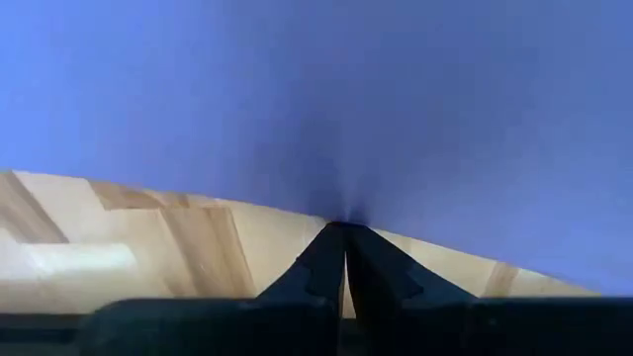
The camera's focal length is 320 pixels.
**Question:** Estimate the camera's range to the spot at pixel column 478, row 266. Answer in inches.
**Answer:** 4.5

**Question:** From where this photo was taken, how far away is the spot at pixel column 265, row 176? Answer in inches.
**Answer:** 3.8

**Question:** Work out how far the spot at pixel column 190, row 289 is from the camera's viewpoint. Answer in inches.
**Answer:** 5.1

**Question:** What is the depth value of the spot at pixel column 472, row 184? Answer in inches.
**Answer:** 3.8

